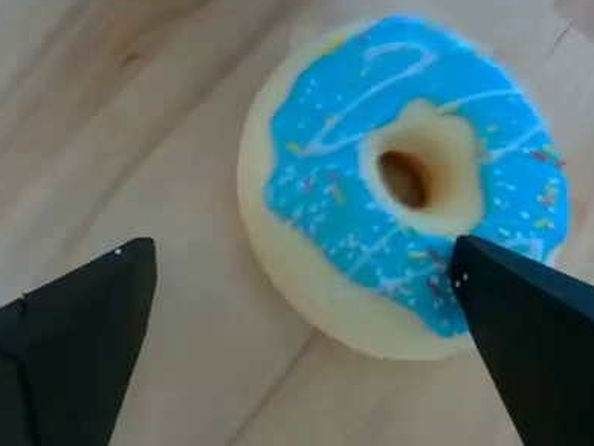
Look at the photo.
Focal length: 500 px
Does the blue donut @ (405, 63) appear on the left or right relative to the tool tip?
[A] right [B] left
[A]
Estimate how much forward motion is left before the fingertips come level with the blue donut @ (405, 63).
0.022 m.
